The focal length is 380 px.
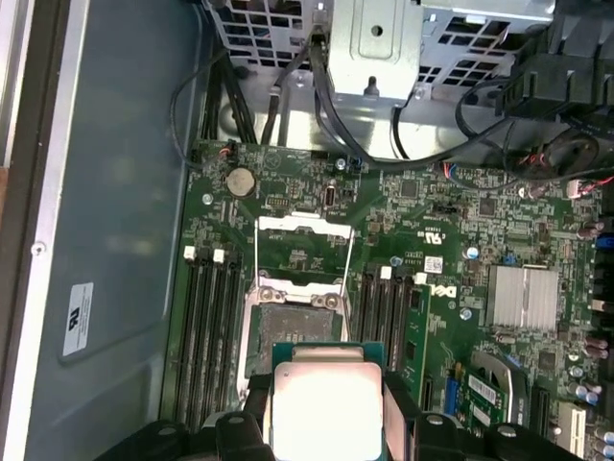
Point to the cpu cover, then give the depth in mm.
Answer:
(302, 224), 230 mm

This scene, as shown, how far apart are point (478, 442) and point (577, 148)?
0.253 meters

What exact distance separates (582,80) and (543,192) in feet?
0.303

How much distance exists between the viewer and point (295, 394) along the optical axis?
0.145 meters

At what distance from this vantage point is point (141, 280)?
225mm

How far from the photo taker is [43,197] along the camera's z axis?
5.08 inches

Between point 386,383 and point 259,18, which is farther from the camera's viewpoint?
point 259,18

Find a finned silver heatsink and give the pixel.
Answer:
[523, 296]

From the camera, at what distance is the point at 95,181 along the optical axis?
0.165m

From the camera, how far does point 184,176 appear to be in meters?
0.277

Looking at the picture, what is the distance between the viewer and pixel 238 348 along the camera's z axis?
0.893 feet

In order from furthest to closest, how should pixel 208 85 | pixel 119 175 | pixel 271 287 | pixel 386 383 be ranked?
pixel 208 85
pixel 271 287
pixel 119 175
pixel 386 383

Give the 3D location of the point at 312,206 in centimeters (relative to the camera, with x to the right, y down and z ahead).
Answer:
(0.5, -2.1, 27.8)

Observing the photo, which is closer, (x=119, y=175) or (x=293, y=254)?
(x=119, y=175)

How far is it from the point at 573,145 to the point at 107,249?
1.012ft

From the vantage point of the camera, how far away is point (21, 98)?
13.0cm

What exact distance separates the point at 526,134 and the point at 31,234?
307 mm

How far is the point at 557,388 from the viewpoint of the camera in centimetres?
26.9

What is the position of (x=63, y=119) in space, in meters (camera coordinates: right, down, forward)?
(-0.084, -0.040, 0.131)
